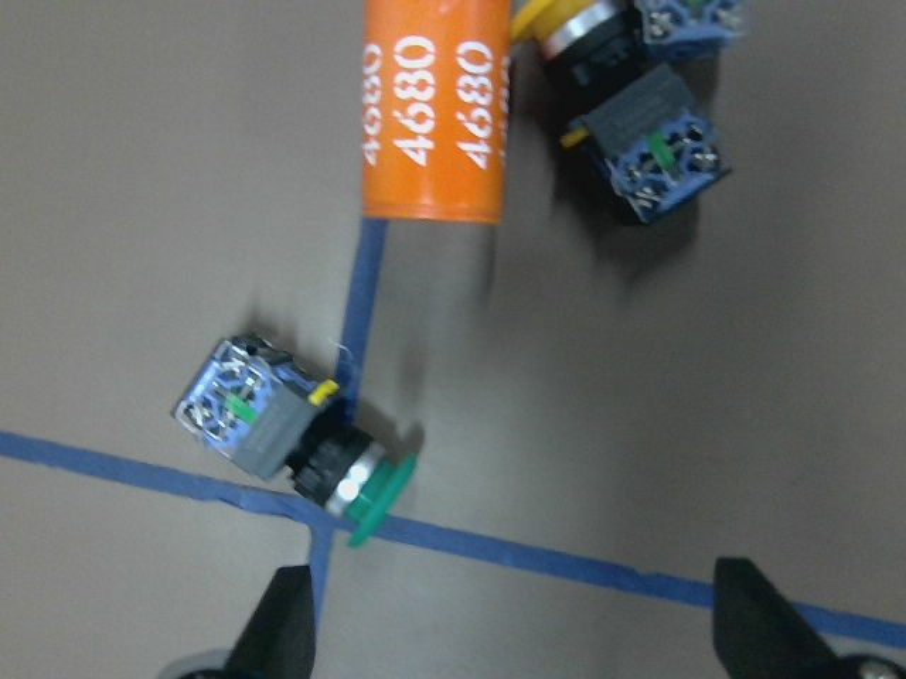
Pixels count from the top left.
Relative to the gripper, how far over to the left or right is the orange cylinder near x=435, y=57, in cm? 1.9 cm left.
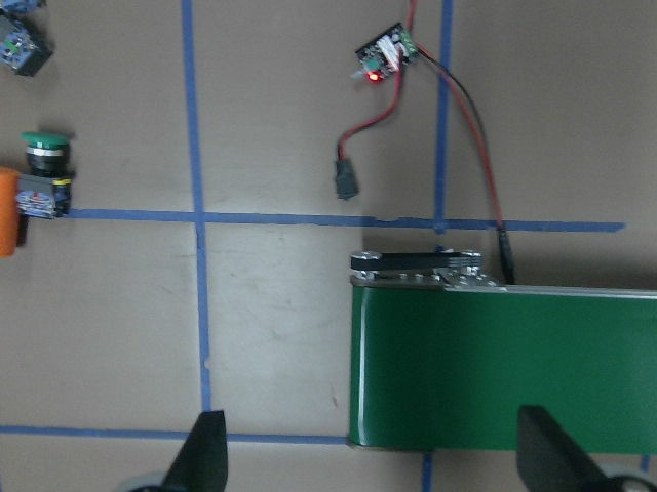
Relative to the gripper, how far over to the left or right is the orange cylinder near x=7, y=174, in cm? 31.3 cm left.
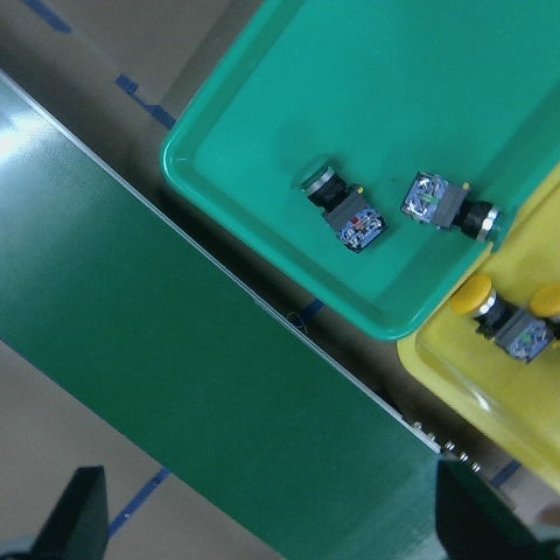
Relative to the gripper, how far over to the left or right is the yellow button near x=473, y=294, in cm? 18.5 cm right.
